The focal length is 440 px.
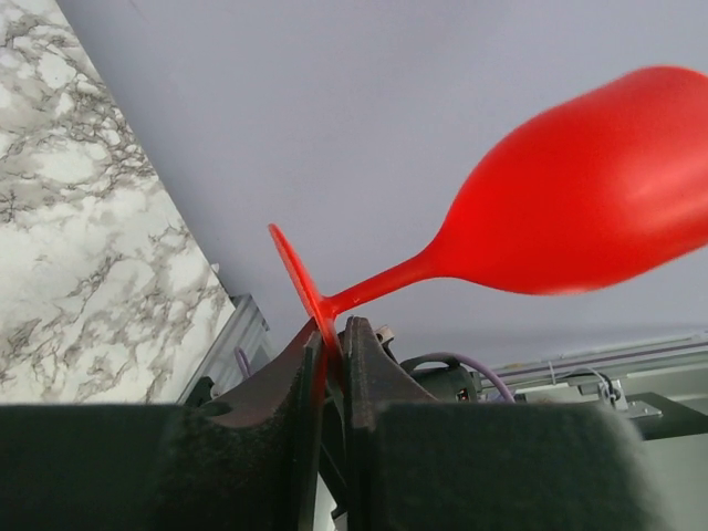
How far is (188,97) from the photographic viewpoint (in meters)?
0.65

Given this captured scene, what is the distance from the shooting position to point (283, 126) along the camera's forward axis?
0.65 meters

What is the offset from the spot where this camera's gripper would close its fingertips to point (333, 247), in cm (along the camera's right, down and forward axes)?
(-3.5, -6.0, 59.7)

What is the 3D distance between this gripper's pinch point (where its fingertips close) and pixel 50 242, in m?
0.48

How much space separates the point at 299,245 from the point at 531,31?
462 millimetres

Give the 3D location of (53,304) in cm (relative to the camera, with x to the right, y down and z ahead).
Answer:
(-33.2, 3.7, 46.8)

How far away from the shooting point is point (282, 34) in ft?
1.92

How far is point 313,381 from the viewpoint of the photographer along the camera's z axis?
8.9cm

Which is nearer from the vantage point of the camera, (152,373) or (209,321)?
(152,373)

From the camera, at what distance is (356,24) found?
56.6 centimetres

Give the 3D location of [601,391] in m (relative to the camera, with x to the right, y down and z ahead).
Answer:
(0.411, 0.203, 0.727)

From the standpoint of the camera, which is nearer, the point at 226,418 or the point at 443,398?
the point at 226,418

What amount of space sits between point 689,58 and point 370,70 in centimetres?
39.5

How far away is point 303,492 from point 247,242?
0.73 m

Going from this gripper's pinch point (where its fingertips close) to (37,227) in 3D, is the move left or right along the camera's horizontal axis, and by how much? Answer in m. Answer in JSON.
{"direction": "left", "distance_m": 0.345}

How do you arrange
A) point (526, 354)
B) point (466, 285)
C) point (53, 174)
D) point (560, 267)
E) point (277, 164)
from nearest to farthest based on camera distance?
1. point (560, 267)
2. point (53, 174)
3. point (277, 164)
4. point (466, 285)
5. point (526, 354)

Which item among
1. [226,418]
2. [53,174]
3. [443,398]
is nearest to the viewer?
[226,418]

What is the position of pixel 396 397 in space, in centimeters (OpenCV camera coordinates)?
(0.7, 2.3, 8.0)

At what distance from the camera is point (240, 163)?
2.263 ft

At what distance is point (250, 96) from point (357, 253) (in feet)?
0.98

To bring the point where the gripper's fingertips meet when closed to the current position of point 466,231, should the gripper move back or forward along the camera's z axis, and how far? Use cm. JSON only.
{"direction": "back", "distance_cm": 2.0}

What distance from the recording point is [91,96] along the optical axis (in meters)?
0.58

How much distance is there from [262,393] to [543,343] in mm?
808

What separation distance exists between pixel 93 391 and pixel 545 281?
52.8 cm

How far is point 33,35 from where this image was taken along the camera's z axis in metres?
0.52

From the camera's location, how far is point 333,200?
700 millimetres
